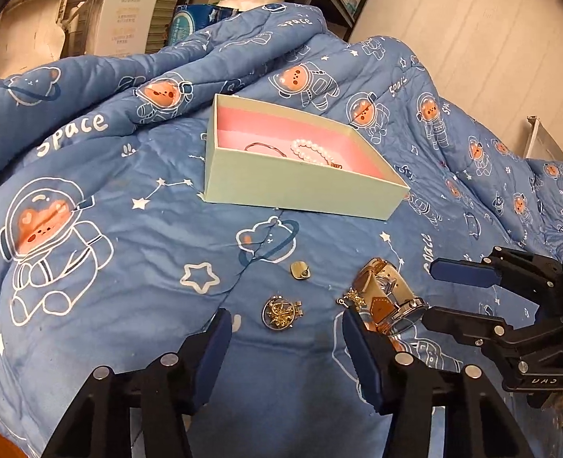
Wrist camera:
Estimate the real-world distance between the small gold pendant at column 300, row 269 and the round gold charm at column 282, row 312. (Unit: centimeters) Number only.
4.1
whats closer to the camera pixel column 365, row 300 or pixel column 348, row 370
pixel column 348, row 370
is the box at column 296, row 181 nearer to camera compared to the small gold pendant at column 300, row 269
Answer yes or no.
no
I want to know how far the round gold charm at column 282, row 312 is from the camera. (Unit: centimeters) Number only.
13.8
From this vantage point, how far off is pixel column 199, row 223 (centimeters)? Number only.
16.9
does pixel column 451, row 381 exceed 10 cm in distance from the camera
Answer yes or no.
no
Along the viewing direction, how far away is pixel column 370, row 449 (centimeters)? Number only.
8.3
